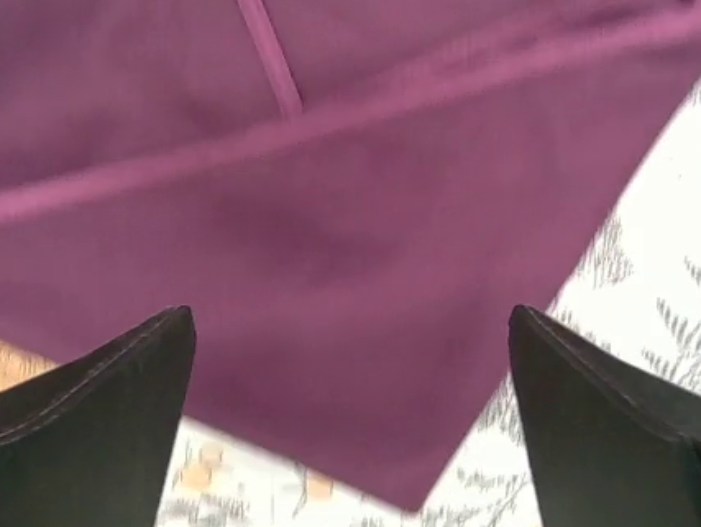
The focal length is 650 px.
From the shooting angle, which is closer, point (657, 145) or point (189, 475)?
point (657, 145)

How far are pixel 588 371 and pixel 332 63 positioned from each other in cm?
14.0

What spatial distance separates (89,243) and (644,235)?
19.4 cm

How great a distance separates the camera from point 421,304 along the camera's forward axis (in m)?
0.23

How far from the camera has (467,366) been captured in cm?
23.0

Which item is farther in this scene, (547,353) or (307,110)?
(307,110)

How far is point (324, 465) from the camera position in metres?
0.24

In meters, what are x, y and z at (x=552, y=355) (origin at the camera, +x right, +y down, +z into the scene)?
(0.036, 0.016, 0.116)

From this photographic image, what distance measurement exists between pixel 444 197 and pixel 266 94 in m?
0.07

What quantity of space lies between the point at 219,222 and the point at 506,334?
0.11m

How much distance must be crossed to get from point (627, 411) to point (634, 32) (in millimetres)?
164

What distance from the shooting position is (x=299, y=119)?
0.21 metres

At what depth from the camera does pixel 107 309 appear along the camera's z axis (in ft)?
0.73

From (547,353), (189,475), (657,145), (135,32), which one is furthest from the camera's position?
(189,475)

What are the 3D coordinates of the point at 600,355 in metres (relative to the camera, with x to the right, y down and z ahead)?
(0.042, 0.016, 0.110)

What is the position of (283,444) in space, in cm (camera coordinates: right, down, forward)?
(-2.4, 6.5, 23.5)

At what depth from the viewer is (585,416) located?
0.10 metres

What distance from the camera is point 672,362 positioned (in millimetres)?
246

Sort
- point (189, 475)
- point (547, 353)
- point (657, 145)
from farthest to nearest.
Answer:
1. point (189, 475)
2. point (657, 145)
3. point (547, 353)

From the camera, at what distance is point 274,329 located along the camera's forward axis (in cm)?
22.9

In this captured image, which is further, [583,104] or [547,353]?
[583,104]

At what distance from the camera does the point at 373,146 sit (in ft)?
0.70

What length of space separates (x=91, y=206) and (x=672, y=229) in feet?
0.67
